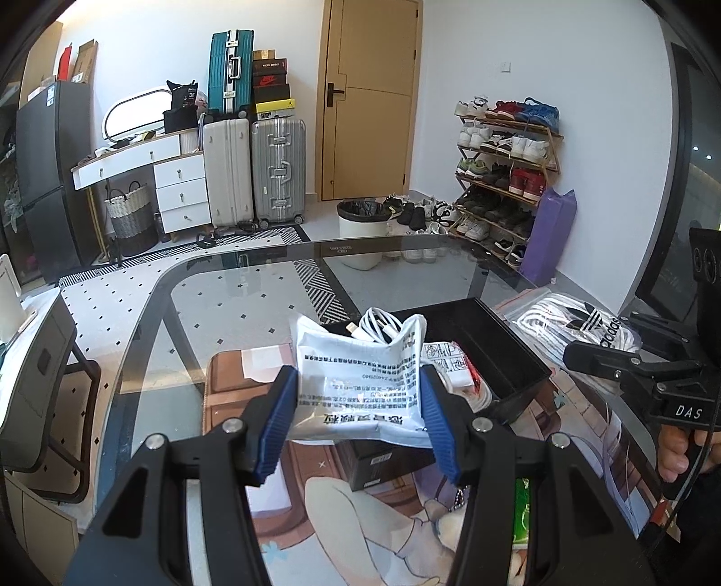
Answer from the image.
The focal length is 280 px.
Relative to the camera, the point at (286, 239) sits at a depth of 1.6 m.
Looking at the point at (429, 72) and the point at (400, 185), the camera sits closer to the point at (429, 72).
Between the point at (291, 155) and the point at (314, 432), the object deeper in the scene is the point at (291, 155).
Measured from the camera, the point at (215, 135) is 1.3 m away.
